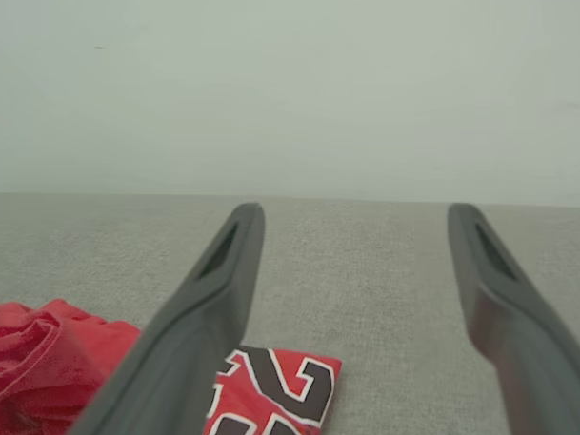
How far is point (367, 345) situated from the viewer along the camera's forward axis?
0.301 m

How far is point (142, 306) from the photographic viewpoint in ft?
1.210

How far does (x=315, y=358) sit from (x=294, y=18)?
19.03 inches

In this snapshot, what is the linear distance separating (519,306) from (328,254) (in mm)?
328

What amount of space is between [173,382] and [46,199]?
627mm

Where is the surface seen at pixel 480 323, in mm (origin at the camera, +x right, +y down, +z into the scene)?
(34, 19, 82)

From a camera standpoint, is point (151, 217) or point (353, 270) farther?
point (151, 217)

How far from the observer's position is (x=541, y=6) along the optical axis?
514 millimetres

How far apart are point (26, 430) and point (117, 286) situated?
0.164m

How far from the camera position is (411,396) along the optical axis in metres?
0.261

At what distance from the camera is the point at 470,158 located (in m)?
0.623

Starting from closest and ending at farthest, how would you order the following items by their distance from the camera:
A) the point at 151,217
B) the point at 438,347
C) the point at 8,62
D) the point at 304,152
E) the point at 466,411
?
the point at 466,411 < the point at 438,347 < the point at 151,217 < the point at 304,152 < the point at 8,62

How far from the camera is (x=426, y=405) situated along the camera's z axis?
0.256m

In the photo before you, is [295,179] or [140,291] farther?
[295,179]

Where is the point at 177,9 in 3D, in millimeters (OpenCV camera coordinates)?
(-155, -291, 654)

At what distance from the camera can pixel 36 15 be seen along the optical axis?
728mm

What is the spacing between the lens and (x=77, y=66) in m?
0.745

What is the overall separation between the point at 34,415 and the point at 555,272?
1.138 ft

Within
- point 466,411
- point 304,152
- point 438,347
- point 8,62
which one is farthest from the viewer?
point 8,62

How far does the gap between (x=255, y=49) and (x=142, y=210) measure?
27.3cm

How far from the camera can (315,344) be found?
1.010ft

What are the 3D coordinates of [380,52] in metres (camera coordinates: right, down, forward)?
(0.119, -0.219, 0.596)

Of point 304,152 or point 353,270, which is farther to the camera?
point 304,152
